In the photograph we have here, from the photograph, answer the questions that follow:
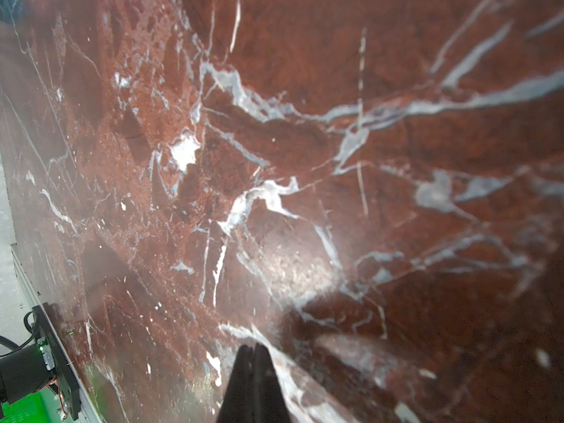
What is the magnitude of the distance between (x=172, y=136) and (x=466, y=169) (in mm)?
110

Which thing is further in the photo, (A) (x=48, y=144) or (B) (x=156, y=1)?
(A) (x=48, y=144)

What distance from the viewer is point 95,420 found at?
1.000ft

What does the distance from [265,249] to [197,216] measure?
0.040 metres

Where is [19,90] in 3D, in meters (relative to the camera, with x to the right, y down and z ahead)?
(-0.307, -0.133, 0.264)

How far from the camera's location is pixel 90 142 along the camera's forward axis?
0.566 feet

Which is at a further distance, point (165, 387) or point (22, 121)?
point (22, 121)

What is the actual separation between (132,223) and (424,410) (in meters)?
0.163

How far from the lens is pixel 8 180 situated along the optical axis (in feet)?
1.337

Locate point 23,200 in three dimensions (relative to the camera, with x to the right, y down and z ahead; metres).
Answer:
(-0.408, -0.016, 0.359)

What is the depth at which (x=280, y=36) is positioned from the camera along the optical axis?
79 mm

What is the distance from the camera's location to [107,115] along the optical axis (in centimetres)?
15.1

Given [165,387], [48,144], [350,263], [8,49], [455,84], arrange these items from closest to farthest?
[455,84], [350,263], [165,387], [48,144], [8,49]

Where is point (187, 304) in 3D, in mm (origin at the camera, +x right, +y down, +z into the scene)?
(-51, 47, 135)

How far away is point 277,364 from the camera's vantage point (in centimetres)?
10.5

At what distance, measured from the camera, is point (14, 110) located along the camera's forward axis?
11.65 inches

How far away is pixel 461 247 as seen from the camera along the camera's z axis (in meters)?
0.065

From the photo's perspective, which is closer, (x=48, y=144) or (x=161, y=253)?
(x=161, y=253)

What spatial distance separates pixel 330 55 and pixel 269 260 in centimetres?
6.5

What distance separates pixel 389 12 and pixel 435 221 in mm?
47

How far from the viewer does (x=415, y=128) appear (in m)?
0.065

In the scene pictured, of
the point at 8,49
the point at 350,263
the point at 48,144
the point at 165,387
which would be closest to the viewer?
the point at 350,263

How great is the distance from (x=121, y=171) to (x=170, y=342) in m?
0.105
